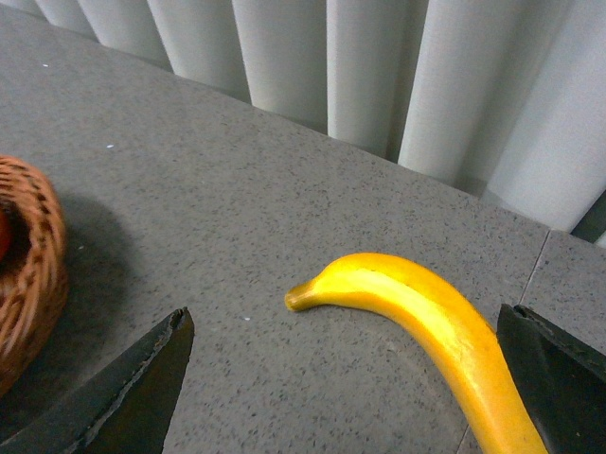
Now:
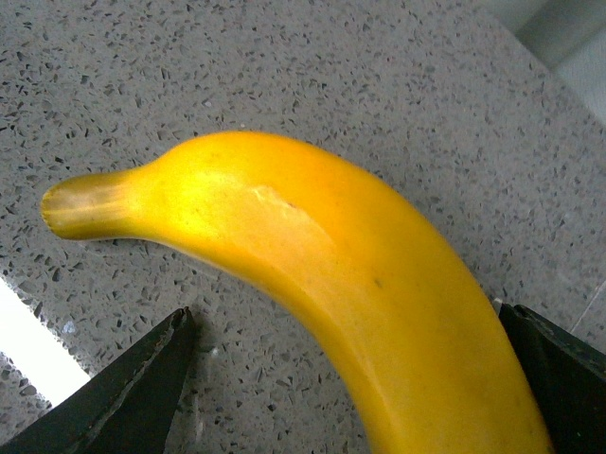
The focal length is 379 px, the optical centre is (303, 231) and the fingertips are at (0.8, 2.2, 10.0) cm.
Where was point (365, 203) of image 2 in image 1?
[399, 266]
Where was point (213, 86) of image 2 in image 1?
[325, 245]
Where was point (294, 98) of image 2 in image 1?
[358, 240]
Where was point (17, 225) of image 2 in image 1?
[271, 313]
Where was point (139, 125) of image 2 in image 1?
[302, 267]
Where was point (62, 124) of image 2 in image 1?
[275, 274]
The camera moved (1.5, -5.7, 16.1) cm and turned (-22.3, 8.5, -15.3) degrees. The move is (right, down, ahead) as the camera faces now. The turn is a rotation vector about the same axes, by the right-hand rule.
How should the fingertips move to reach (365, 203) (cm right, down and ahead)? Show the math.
Match in image 1: (399, 266)
Lens distortion: small
Without the rotation = (399, 266) rotated by (22.3, -8.5, 15.3) degrees = (350, 135)
Disparity in y = 135 − 203 = -68 px
Pixels from centre = 135 − 231 = -96 px
Depth = (focal length × move down − pixels from centre × move ahead) ÷ disparity = (379 × (-5.7) − (-96) × 16.1) ÷ (-68) = (-2160.3 − (-1545.6)) ÷ (-68) = -614.7 ÷ (-68) = 9.0 cm
Right of the camera = (x − centre x) × depth ÷ focal length = (365 − 303) × 9.0 ÷ 379 = 1.5 cm
Down from the camera = (y − centre y) × depth ÷ focal length = (203 − 231) × 9.0 ÷ 379 = -0.7 cm
Offset = (right, down, depth) − fingertips = (1.5, -0.7, 9.0) − (0.8, 2.2, 10.0) = (0.7, -2.9, -1.0) cm
Would the fingertips close on that exact spot? no
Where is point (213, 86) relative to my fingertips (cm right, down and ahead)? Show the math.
Match in image 1: (325, 245)
Lens distortion: small
Without the rotation = (325, 245) rotated by (22.3, -8.5, 15.3) degrees = (284, 91)
Disparity in x = 284 − 213 = 71 px
Pixels from centre = 284 − 303 = -19 px
Depth = (focal length × move right − pixels from centre × move ahead) ÷ disparity = (379 × 1.5 − (-19) × 16.1) ÷ 71 = (568.5 − (-305.9)) ÷ 71 = 874.4 ÷ 71 = 12.3 cm
Right of the camera = (x − centre x) × depth ÷ focal length = (213 − 303) × 12.3 ÷ 379 = -2.9 cm
Down from the camera = (y − centre y) × depth ÷ focal length = (86 − 231) × 12.3 ÷ 379 = -4.7 cm
Offset = (right, down, depth) − fingertips = (-2.9, -4.7, 12.3) − (0.8, 2.2, 10.0) = (-3.7, -6.9, 2.3) cm
Would the fingertips close on that exact spot? no
